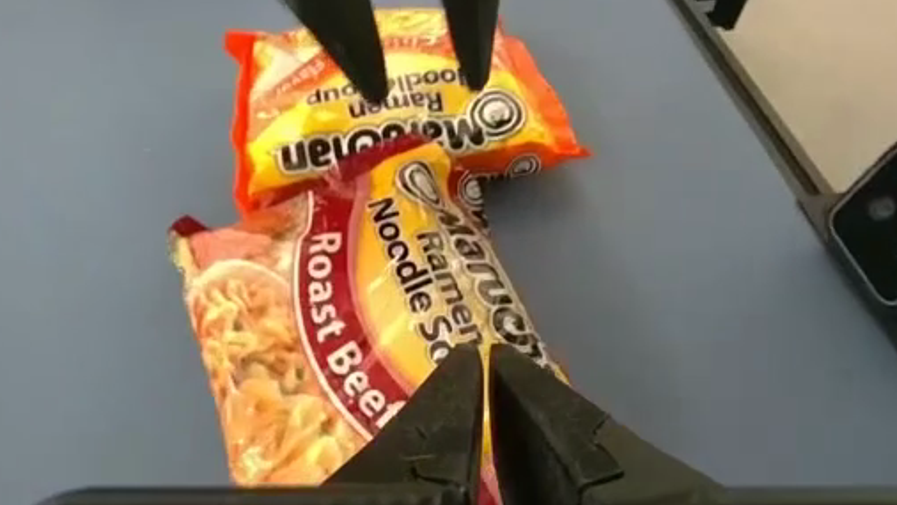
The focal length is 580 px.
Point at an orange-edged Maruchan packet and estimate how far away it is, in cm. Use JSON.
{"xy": [307, 121], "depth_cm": 22.1}
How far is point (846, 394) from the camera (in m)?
0.192
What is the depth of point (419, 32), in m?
0.244
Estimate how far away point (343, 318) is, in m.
0.159
